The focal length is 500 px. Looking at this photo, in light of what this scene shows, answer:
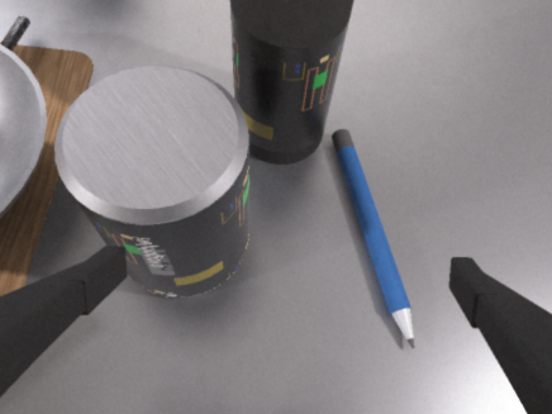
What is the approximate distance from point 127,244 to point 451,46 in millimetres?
291

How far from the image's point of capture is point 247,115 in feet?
0.949

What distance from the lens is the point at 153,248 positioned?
21.1 cm

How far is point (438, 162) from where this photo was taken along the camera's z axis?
329 millimetres

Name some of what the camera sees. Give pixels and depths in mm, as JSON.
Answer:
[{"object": "can", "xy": [161, 175], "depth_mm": 192}, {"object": "bottle", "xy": [290, 17], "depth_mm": 210}, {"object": "marker", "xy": [374, 233], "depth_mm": 292}]

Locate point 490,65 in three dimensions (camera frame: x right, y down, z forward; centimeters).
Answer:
(16.5, -10.9, 36.8)

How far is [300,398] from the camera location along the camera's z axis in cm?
26.5

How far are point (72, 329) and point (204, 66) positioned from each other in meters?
0.188

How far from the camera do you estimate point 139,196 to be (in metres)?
0.188

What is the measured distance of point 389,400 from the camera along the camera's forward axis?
0.265 meters

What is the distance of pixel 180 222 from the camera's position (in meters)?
0.192

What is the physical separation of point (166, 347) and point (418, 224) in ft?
0.535

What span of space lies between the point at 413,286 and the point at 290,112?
0.124 metres

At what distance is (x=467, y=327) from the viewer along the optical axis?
0.929ft

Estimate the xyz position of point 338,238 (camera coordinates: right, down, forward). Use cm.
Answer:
(3.8, 1.9, 30.3)
